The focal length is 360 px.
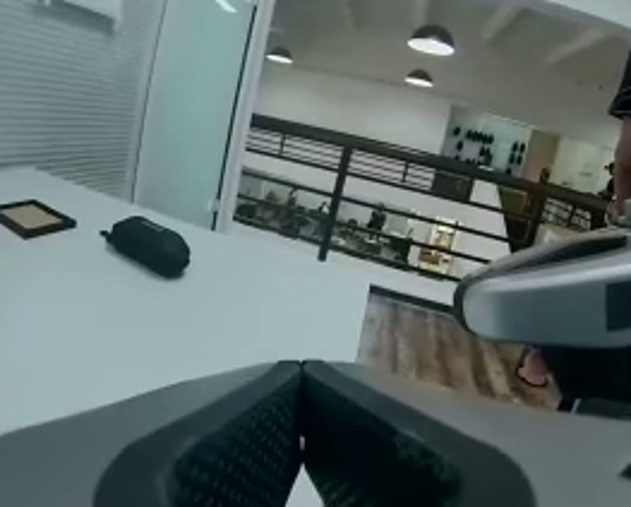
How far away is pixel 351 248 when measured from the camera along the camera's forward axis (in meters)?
2.87

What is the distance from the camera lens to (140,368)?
0.37m

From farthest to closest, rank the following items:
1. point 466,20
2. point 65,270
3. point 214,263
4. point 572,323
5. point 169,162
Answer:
1. point 466,20
2. point 169,162
3. point 214,263
4. point 65,270
5. point 572,323

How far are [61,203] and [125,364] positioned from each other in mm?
558

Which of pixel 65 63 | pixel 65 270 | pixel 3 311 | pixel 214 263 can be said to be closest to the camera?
pixel 3 311

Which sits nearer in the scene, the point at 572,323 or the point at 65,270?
the point at 572,323

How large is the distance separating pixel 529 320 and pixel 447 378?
6.273 feet

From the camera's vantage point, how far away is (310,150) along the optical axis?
2.87m

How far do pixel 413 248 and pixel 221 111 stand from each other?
1.76 meters

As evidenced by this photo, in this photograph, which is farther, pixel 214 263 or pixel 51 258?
pixel 214 263

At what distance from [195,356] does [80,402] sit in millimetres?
141

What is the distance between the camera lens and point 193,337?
1.472 feet

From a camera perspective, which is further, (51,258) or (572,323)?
(51,258)

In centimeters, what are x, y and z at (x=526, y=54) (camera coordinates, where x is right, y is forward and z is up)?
(241.2, 335.7, 214.4)

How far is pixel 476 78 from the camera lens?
3.55m

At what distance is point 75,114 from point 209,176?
49.77 inches

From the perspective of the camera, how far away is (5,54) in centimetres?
67.7

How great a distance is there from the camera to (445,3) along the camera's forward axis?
3323 mm

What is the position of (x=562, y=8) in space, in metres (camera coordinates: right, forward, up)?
(1.694, 1.818, 1.562)

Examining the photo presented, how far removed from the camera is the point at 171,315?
0.48m

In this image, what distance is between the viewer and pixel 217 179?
238.1cm

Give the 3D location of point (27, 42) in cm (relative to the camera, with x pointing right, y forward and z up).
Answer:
(-80.2, 72.3, 55.5)

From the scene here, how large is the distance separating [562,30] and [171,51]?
416.5 cm
